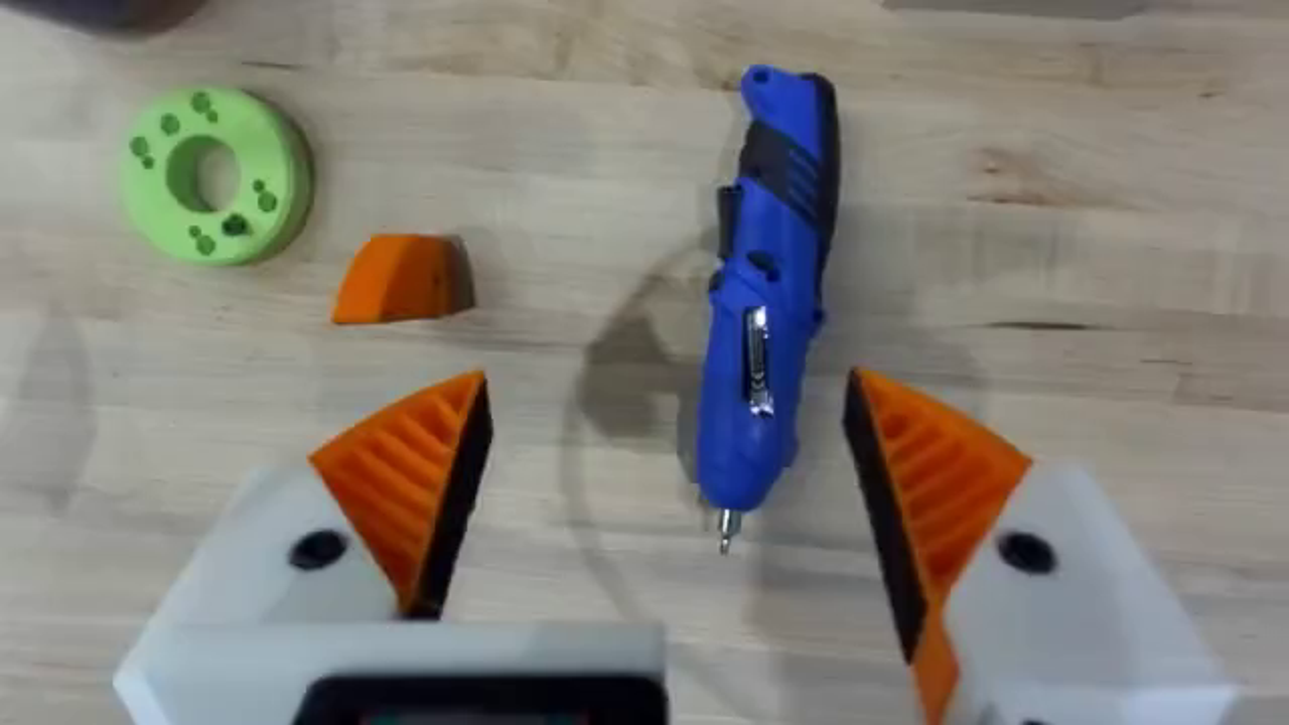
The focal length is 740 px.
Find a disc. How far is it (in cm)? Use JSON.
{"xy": [214, 172], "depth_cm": 37.6}
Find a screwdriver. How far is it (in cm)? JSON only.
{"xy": [772, 303], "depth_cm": 32.6}
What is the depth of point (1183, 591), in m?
0.367
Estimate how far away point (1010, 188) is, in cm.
35.6
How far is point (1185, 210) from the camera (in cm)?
35.2
